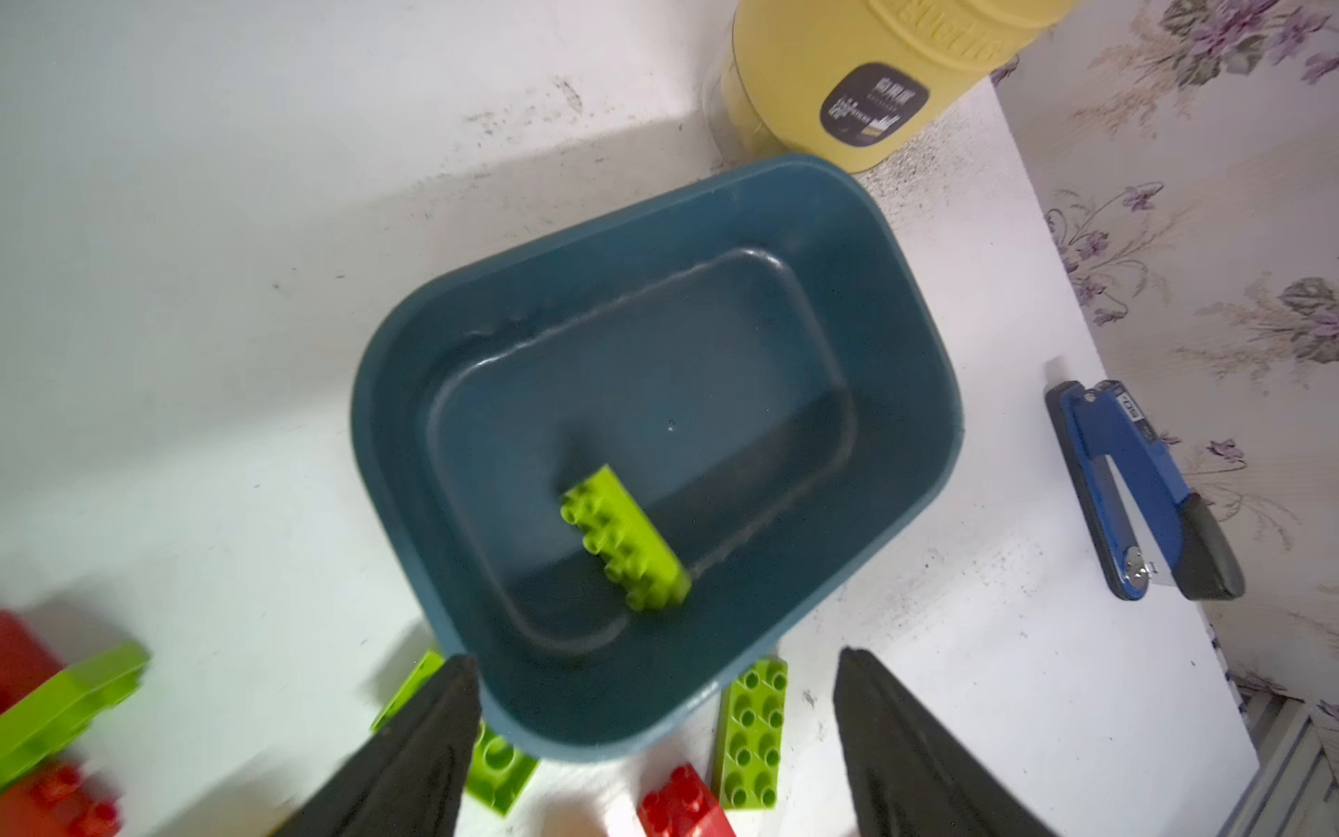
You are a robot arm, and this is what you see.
If the picture were mirrored top-to-bottom, would the small square lime-green brick near (499, 765) then sit nearer the bottom edge than the lime green lego near (602, 510)?
Answer:
No
Were the photo printed and hung upside down on a wall, which of the small square lime-green brick near (499, 765) or the lime green lego near (602, 510) would be seen nearer the floor?
Answer:
The lime green lego
